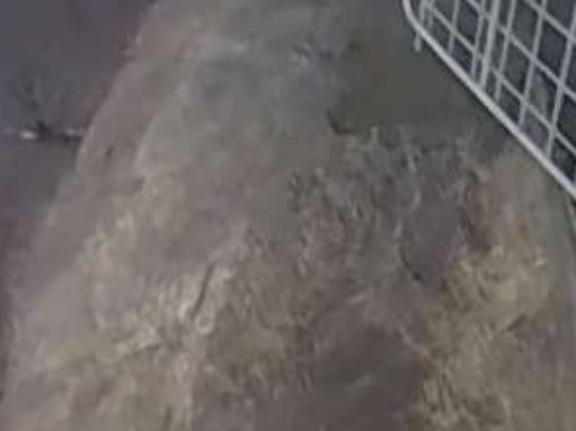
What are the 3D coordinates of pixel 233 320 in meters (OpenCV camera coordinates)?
(-0.039, 0.075, 0.861)

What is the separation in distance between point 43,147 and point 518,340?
508 mm

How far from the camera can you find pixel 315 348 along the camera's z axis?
2.725ft

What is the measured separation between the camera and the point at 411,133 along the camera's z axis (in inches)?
35.96

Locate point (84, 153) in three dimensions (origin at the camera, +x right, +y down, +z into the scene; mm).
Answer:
(-192, -59, 1133)

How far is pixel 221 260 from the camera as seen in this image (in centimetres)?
89.3

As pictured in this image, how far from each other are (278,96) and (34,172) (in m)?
0.24

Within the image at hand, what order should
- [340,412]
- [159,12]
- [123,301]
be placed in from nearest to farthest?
[340,412]
[123,301]
[159,12]

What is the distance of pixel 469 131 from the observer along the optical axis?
89.4 cm

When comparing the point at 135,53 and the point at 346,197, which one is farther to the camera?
the point at 135,53

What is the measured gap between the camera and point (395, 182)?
88.9 centimetres

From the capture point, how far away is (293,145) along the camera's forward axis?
93.7 cm

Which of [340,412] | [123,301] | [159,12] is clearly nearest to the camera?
[340,412]

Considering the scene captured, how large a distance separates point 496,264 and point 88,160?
458mm

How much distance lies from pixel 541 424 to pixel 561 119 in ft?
0.65

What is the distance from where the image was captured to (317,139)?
94.2 cm

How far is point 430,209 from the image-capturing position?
0.87 metres

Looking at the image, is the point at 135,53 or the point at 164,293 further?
the point at 135,53

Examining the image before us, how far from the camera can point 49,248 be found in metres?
1.02

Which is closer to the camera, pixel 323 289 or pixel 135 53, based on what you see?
pixel 323 289

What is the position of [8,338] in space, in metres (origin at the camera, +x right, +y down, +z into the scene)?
(-0.216, 0.095, 0.933)

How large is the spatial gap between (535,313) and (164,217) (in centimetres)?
30.8

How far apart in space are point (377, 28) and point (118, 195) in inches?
10.27
